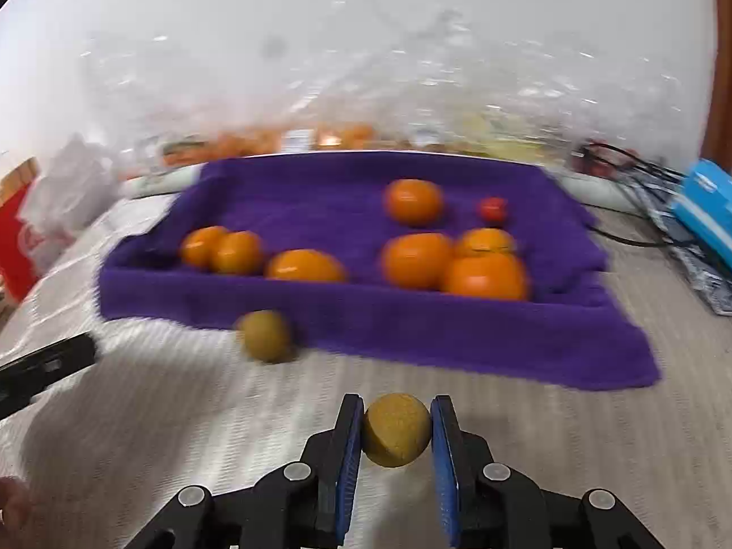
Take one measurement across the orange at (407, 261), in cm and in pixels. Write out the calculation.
True span: about 4.0 cm
Edges: (381, 261), (450, 261)
Span in pixels = 450 - 381 = 69 px
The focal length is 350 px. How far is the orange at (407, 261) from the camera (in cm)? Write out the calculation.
Depth = focal length * true span / span in pixels = 350 * 4.0 / 69 = 20.3 cm
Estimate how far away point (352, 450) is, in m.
0.092
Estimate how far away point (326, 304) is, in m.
0.173
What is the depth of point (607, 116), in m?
0.332
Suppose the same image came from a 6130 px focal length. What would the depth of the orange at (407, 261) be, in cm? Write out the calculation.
Depth = focal length * true span / span in pixels = 6130 * 4.0 / 69 = 355.4 cm
